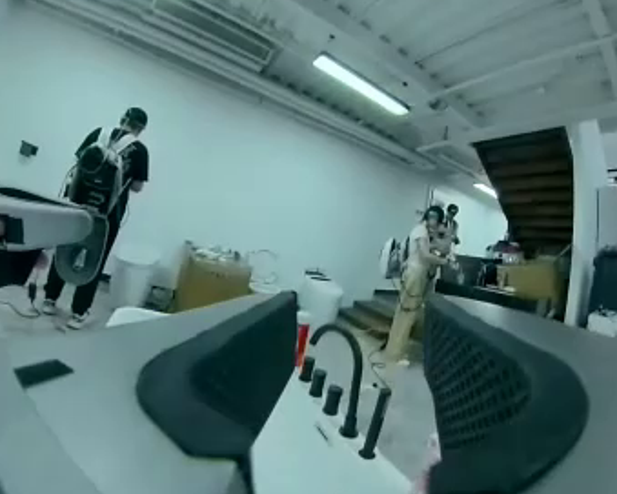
[INFO] farther object (pixel (155,237) | pixel (326,310)): Pixel (326,310)
[INFO] depth of pixel (506,24): 130 cm
[INFO] farther object (pixel (184,77) | pixel (499,51)): Pixel (184,77)
[INFO] pixel (364,117) distance to camera: 374 cm
[INFO] pixel (448,79) distance from lens: 231 cm
[INFO] distance between pixel (499,51) and pixel (364,117): 230 cm
